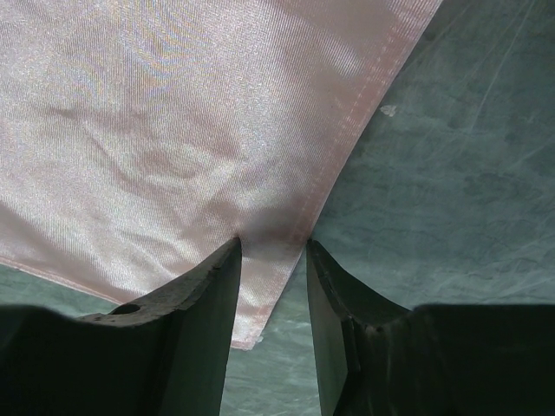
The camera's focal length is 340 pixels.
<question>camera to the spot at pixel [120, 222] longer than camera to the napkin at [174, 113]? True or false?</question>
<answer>true</answer>
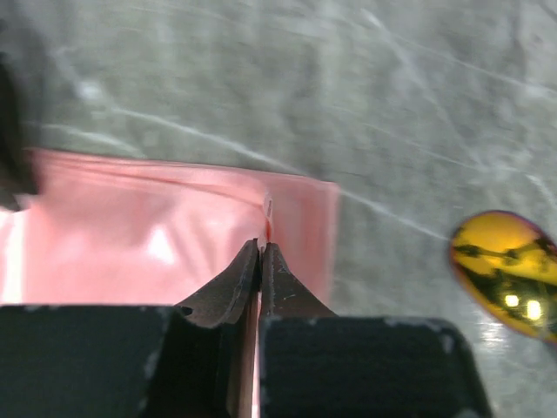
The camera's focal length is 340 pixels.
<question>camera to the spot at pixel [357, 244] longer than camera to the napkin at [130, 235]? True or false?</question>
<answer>false</answer>
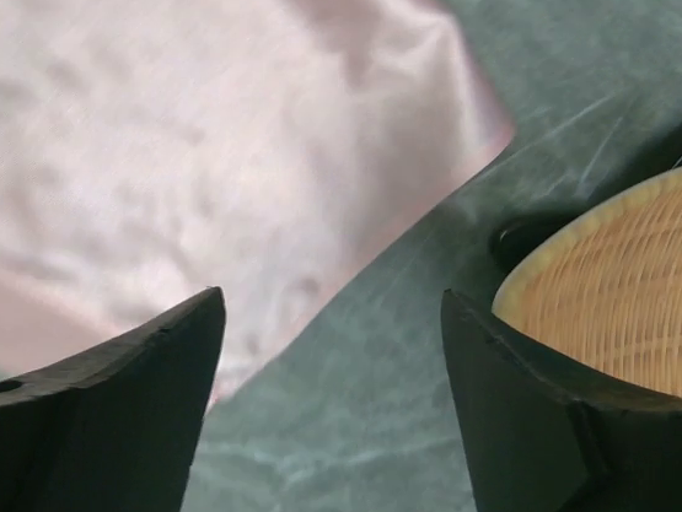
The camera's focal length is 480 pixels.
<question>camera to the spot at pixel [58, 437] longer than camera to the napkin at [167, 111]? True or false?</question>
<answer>false</answer>
